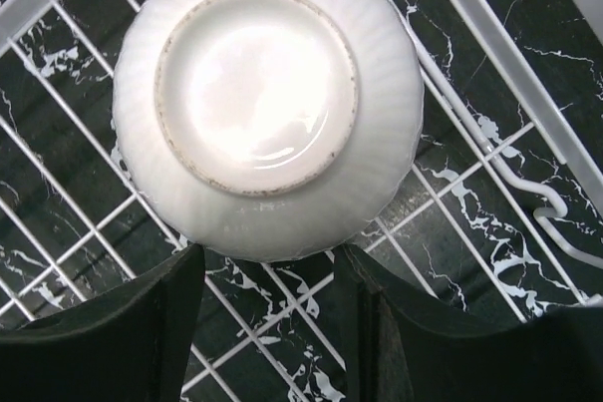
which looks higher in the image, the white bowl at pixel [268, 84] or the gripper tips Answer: the white bowl at pixel [268, 84]
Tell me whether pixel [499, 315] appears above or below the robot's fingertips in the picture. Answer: below
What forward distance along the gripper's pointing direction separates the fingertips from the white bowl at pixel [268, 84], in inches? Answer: 0.5 inches
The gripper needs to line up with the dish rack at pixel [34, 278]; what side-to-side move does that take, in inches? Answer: 5.6 inches left
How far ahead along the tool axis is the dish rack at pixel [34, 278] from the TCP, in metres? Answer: 0.033 metres
